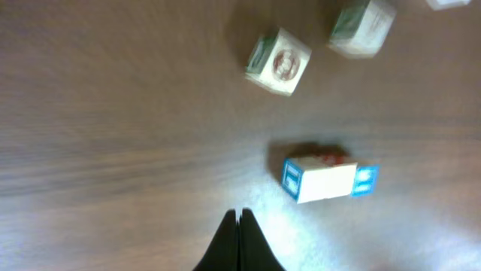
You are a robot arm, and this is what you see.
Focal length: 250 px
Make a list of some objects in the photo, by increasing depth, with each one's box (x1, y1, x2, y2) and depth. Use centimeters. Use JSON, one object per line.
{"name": "green and white block", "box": [246, 29, 311, 96], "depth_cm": 17.9}
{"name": "green and white block", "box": [329, 0, 396, 58], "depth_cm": 19.8}

